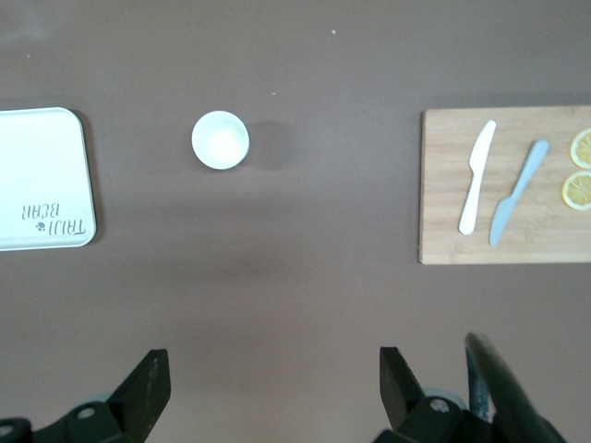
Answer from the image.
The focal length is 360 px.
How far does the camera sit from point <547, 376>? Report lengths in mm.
594 millimetres
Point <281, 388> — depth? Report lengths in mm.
612 millimetres
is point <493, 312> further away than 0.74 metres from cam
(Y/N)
N
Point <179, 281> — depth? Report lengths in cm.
59.2 centimetres
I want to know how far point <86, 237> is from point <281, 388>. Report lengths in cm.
41.3 centimetres
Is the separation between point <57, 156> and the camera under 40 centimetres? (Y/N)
N
